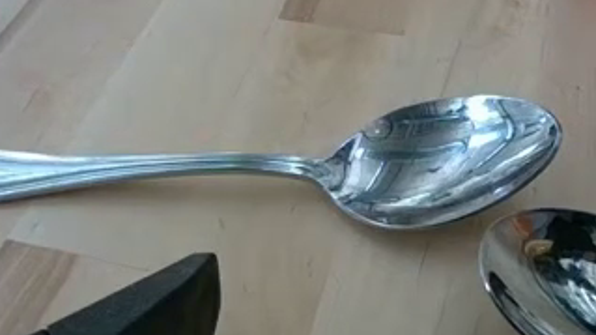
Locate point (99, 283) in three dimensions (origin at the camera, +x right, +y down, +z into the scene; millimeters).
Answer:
(-50, 30, 163)

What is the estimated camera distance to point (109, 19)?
0.223 m

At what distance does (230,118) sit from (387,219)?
0.208ft

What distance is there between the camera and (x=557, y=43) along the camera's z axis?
0.187 m

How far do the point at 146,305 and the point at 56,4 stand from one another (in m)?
0.178

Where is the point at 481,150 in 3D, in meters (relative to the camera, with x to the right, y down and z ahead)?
(0.045, -0.004, 0.145)

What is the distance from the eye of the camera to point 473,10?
0.201 metres

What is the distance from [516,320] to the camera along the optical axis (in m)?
0.122

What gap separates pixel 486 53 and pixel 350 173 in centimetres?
6.7

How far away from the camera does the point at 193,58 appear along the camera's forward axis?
0.677 feet

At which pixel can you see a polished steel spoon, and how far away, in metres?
[245, 169], 0.171 metres

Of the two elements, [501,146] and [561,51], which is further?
[561,51]

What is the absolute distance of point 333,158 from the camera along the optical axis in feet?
0.544

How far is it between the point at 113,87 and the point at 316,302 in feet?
0.334

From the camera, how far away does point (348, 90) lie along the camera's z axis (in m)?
0.188

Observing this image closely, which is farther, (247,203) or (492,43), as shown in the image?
(492,43)

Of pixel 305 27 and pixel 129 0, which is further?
pixel 129 0

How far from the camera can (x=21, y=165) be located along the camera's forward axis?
186 millimetres
